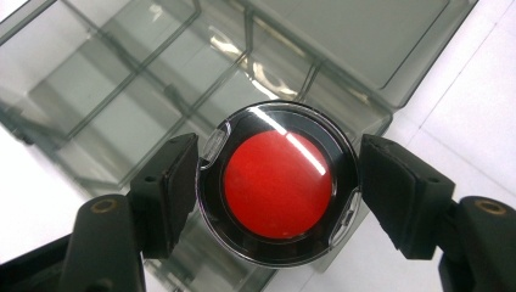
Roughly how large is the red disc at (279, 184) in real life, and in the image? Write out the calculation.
True span ≈ 3.7 cm
Endpoints: (224, 184), (331, 184)
Span in pixels = 331 - 224 = 107 px
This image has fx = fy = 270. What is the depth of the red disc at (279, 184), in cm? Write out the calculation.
Depth = focal length × true span / span in pixels = 270 × 3.7 / 107 = 9.3 cm
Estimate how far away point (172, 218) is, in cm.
7.3
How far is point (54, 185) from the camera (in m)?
0.166
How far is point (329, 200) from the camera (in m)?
0.092
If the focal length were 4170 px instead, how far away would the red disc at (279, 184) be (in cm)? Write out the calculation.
Depth = focal length × true span / span in pixels = 4170 × 3.7 / 107 = 144.2 cm
